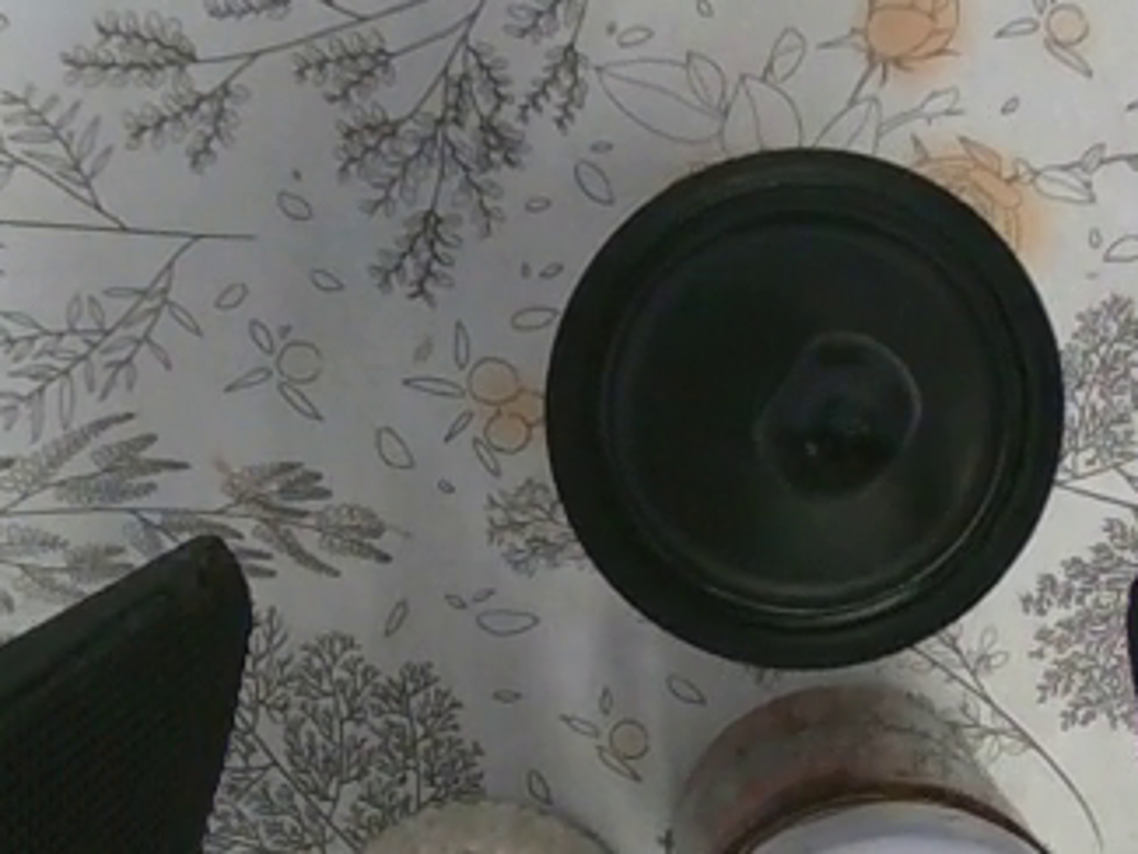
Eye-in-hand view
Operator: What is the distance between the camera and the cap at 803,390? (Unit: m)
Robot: about 0.170 meters
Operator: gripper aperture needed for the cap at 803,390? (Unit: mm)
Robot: about 60 millimeters
